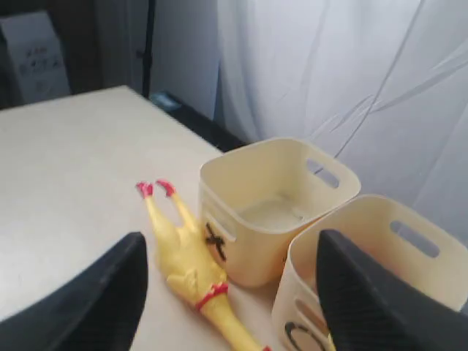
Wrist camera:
The gripper backs away from the yellow rubber chicken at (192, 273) by moving to the right.
Relative to the red collar at (218, 289), the yellow rubber chicken at (192, 273) is, in the camera's directions, 3.4 cm to the left, 2.0 cm up and 0.1 cm forward.
